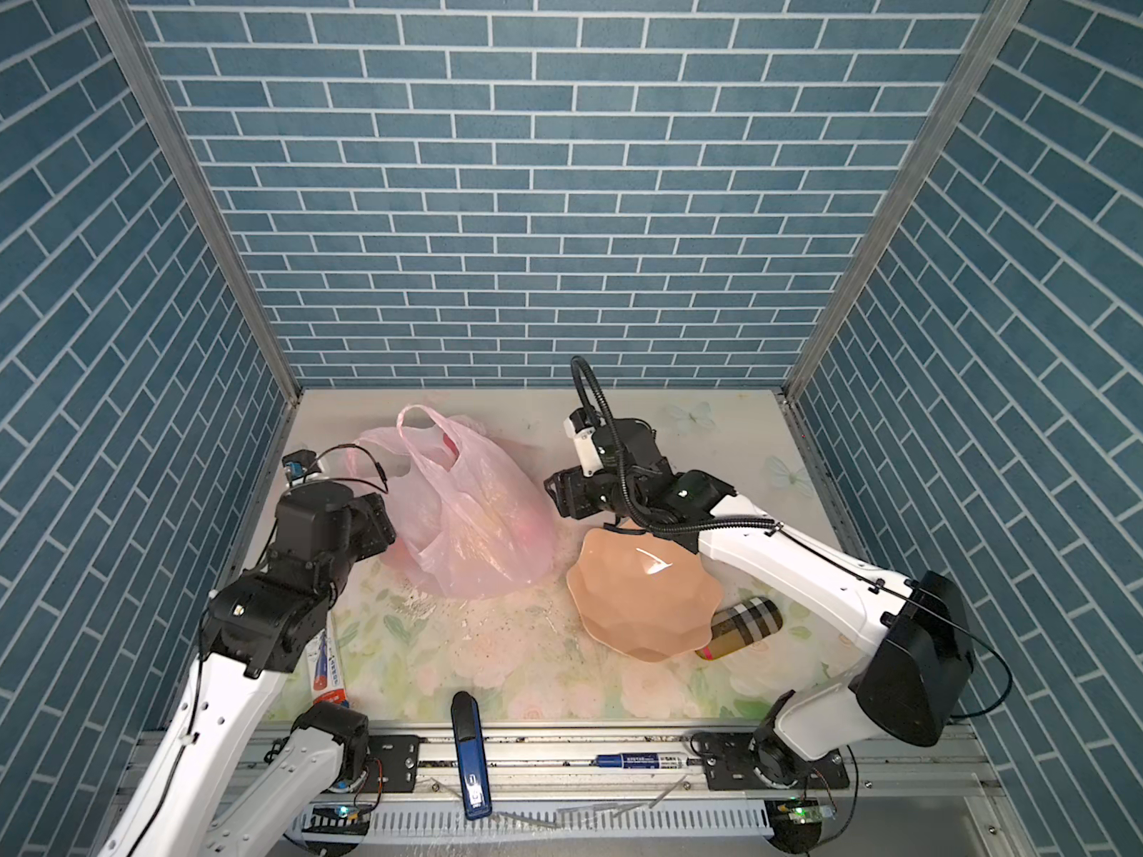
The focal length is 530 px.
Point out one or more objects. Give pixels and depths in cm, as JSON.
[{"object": "blue black handheld device", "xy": [466, 719], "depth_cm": 77.4}]
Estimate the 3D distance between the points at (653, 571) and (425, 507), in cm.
41.4
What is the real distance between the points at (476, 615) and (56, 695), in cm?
54.7
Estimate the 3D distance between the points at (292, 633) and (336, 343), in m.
0.844
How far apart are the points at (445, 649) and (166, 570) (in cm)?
45.8
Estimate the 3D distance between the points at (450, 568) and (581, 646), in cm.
25.5
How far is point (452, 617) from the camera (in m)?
0.892
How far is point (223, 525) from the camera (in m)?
0.993
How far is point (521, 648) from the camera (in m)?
0.863
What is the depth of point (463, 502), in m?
0.844
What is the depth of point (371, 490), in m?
1.051
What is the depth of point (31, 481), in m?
0.602
